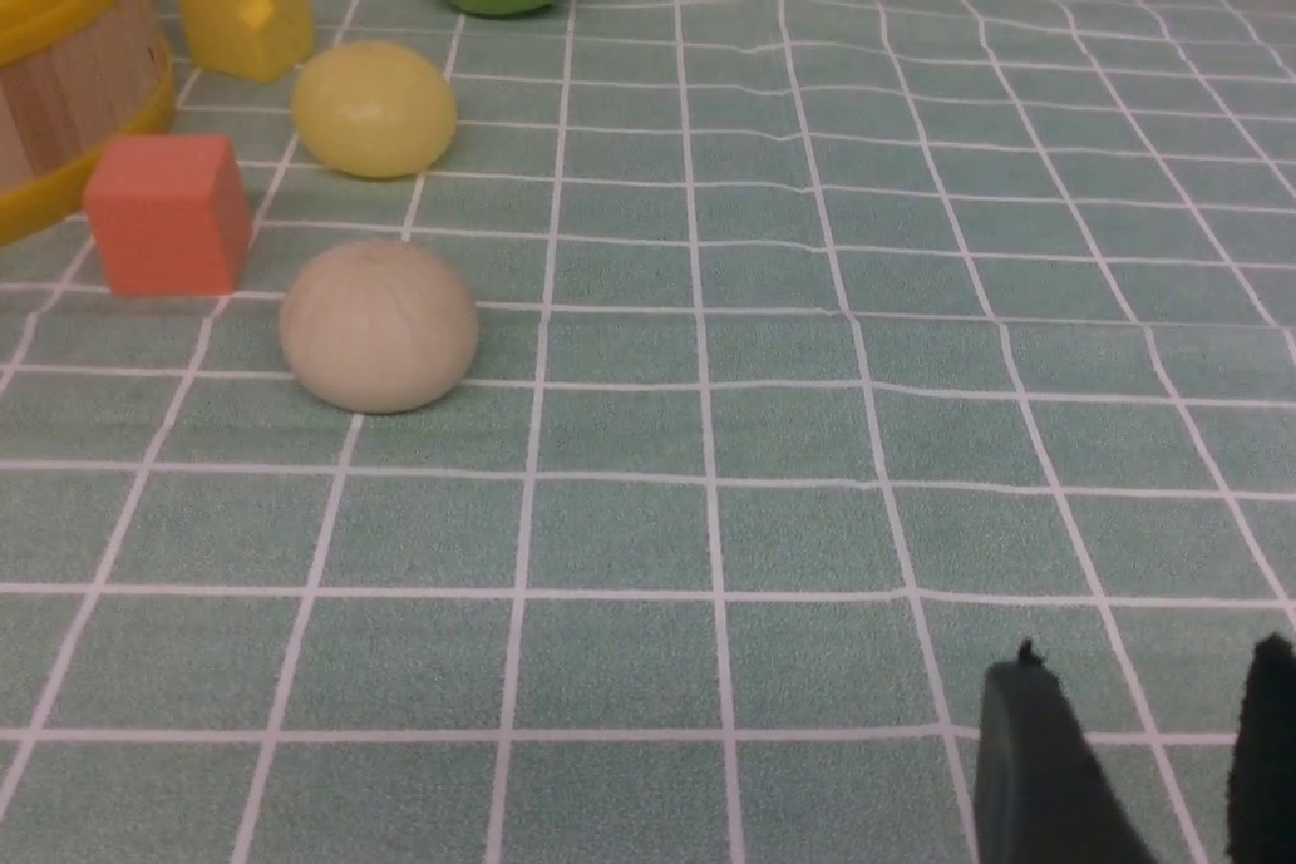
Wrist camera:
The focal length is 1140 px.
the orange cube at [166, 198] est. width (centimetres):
4.7
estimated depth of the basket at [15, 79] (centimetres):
34.4
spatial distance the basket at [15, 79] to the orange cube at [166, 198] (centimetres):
6.8
